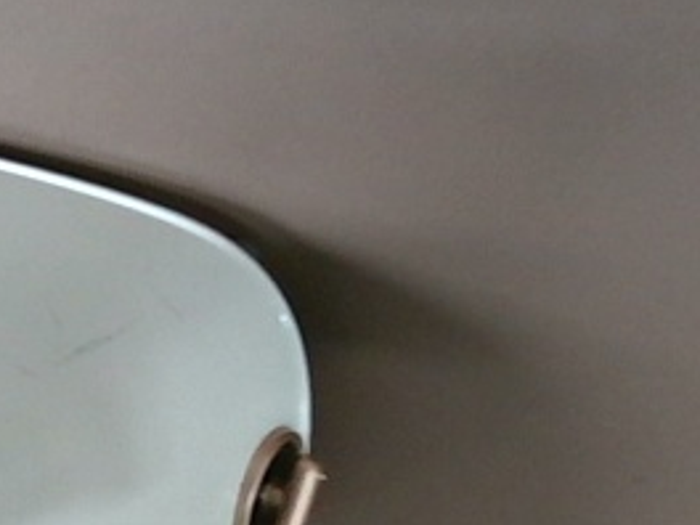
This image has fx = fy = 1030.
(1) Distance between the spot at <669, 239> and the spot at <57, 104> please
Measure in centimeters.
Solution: 18.8cm
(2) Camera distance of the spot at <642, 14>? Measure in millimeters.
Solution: 243mm
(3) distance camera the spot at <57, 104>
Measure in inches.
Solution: 12.7in
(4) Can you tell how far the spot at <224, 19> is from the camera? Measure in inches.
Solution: 11.3in
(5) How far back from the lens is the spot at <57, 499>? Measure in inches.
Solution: 8.4in
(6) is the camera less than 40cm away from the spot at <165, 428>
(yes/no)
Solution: yes
